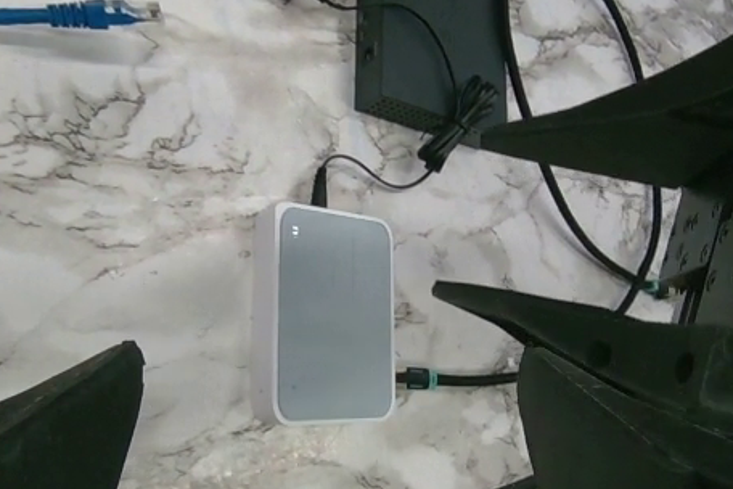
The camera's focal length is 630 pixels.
Q1. Give me a length estimate for the small adapter at 325,288. Measure in millimetres.
A1. It measures roughly 101 mm.

Q2. Depth estimate for the small adapter at 325,288, please. Measure in millimetres.
A2. It's about 302 mm away.

Q3. Width of the small adapter at 325,288 please. Measure in millimetres.
A3. Approximately 72 mm.

